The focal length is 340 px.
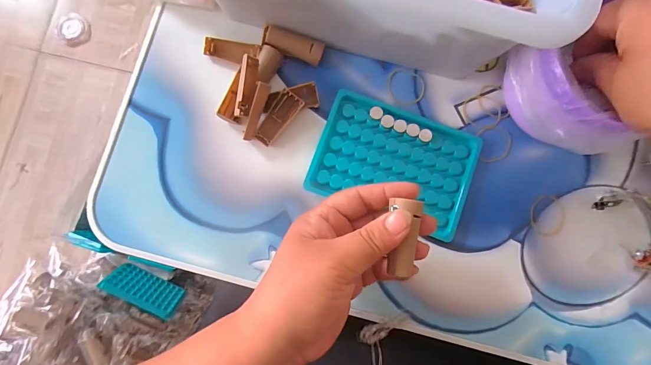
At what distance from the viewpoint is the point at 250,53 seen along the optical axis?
30.2cm

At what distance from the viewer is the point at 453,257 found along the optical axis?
0.955 ft

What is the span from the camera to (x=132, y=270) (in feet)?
2.077

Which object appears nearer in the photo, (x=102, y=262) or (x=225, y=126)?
(x=225, y=126)

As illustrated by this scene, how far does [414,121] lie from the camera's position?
11.57 inches

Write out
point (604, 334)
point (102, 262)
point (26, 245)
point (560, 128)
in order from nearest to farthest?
point (560, 128), point (604, 334), point (102, 262), point (26, 245)

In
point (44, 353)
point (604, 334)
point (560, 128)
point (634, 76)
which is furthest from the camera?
point (44, 353)

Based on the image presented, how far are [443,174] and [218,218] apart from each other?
0.197 meters

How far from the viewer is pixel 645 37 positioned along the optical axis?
7.23 inches

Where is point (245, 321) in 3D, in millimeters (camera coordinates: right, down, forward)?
(-48, 82, 200)

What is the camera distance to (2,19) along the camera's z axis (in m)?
0.930

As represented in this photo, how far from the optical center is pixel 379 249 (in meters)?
0.203

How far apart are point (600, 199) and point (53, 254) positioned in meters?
0.778

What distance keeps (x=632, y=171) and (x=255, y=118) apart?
333mm

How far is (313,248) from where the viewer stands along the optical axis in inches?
8.01

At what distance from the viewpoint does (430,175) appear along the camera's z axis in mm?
290

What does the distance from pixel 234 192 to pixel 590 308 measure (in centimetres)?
31.5

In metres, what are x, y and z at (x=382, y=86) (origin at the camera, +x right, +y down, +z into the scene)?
(0.051, -0.086, 0.302)

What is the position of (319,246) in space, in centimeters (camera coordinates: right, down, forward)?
(-0.4, 3.9, 20.4)

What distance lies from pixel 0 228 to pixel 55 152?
0.213 meters

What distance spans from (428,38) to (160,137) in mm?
234

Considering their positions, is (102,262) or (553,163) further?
(102,262)
